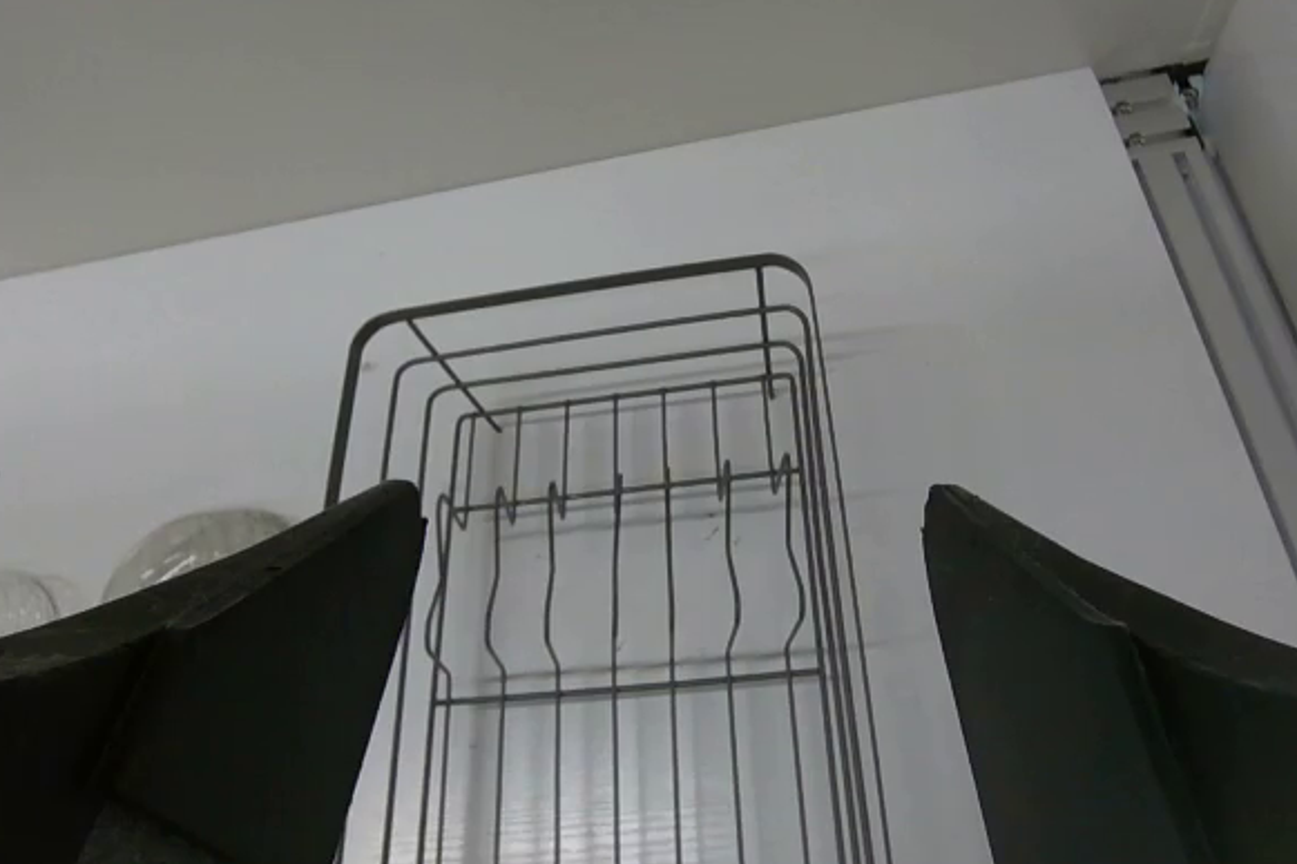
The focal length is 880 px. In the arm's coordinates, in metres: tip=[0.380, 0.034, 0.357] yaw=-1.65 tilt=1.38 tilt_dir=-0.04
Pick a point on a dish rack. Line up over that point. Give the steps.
Dish rack: pixel (626, 742)
Where the gripper would land: (831, 746)
Offset right in the image ~ -0.107 m
Offset up in the image ~ 0.004 m
Image right, in the arm's axes = (cos(yaw), sin(yaw)) = (cos(-1.65), sin(-1.65)) = (-0.079, -0.997)
Image up, in the arm's axes = (-sin(yaw), cos(yaw)) = (0.997, -0.079)
Move = offset right * image right + offset up * image up = -0.107 * (-0.079, -0.997) + 0.004 * (0.997, -0.079) = (0.012, 0.106) m
New position = tip + move = (0.380, 0.034) + (0.012, 0.106) = (0.392, 0.140) m
Length of the move = sqrt(0.012**2 + 0.106**2) = 0.107 m
Lined up already (within 0.02 m)? 0.107 >= 0.02, so no
